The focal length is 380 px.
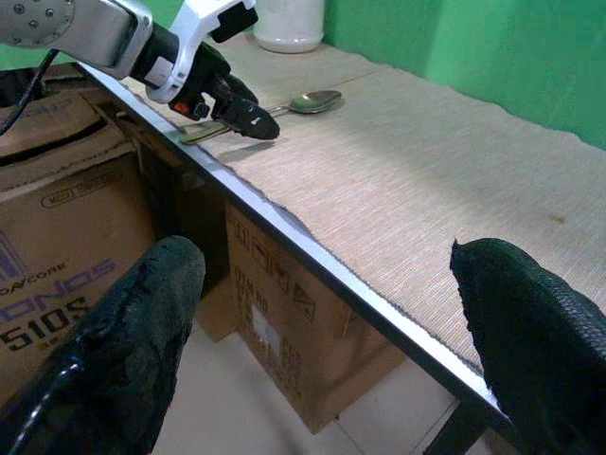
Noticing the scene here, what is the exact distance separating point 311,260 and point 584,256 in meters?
0.203

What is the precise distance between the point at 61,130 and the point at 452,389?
0.722m

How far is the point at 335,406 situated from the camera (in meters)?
0.738

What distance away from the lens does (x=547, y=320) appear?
6.5cm

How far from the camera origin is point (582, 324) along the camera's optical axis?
0.198 feet

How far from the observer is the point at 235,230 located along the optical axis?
650mm

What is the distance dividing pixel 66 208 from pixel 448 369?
2.029 feet

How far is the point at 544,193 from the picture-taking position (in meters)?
0.340

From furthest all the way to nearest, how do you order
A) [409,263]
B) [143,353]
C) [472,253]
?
1. [409,263]
2. [472,253]
3. [143,353]

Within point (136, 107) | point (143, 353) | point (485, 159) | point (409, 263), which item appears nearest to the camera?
point (143, 353)

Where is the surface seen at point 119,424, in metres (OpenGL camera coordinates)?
(-0.029, -0.032, -0.062)

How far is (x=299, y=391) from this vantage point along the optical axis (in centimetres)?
73.9

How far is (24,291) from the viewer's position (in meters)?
0.647

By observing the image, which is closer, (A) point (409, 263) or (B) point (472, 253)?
(B) point (472, 253)

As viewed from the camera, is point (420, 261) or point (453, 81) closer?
point (420, 261)

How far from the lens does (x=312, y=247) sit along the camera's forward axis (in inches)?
11.16

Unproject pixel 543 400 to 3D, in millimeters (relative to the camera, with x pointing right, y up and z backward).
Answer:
(42, -31, -66)

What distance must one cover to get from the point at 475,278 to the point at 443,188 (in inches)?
10.65

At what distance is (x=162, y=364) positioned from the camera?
0.237 feet

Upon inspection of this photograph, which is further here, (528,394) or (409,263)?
(409,263)

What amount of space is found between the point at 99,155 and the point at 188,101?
37.6 cm

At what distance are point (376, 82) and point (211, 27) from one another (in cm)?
27.5

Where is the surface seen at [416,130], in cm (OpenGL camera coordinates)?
(12.5, 10.2, -41.8)
